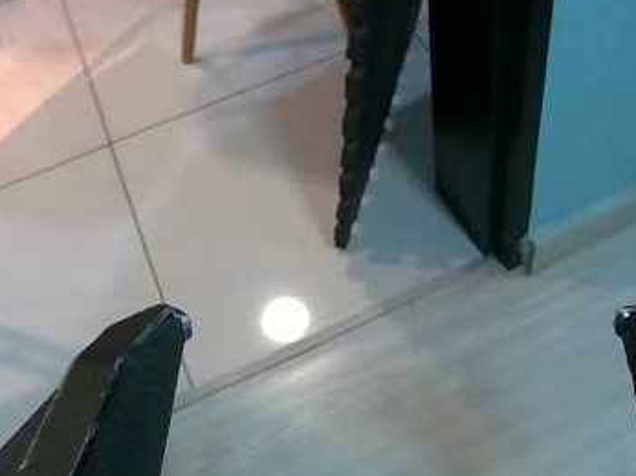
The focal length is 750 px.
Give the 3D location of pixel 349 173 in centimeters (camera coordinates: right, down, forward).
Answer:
(3.8, -7.9, 91.3)

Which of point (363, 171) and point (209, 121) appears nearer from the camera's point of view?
point (363, 171)

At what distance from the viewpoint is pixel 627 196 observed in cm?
96.9

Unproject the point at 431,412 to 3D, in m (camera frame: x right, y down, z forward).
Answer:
(0.132, 0.203, 0.876)

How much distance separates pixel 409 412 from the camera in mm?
880

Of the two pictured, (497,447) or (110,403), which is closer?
(110,403)

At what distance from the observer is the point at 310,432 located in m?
0.89

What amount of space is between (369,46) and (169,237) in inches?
18.74

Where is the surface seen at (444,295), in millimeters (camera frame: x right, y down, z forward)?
(165, 75, 980)

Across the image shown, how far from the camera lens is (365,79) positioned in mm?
803

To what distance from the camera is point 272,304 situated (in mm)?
1011

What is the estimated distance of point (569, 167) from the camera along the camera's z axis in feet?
2.88

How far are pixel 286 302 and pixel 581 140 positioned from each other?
430 mm

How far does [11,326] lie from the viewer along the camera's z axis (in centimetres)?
105.0

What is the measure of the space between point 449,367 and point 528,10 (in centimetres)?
43.2

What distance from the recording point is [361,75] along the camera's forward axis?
30.96 inches

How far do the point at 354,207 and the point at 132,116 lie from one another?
48.5cm

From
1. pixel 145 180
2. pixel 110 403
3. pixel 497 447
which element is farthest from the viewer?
pixel 145 180

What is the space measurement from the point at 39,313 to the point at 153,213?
214mm

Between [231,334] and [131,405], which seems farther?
[231,334]

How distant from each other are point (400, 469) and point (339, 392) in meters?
0.12

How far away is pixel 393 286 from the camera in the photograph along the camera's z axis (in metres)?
1.00

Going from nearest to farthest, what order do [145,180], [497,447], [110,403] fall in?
[110,403] → [497,447] → [145,180]
